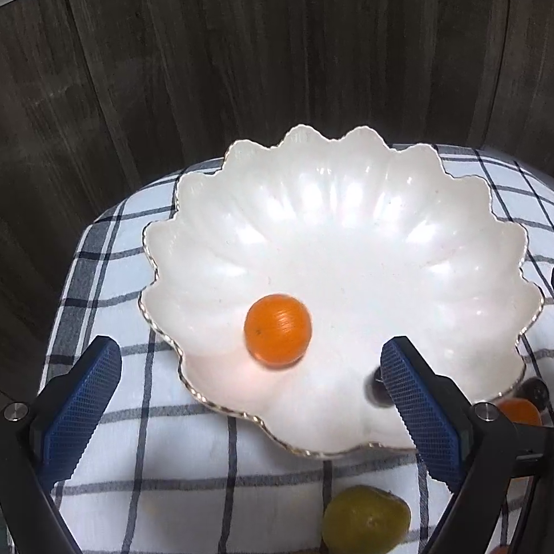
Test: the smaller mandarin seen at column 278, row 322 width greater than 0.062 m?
No.
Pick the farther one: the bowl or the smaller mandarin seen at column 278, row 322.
The bowl.
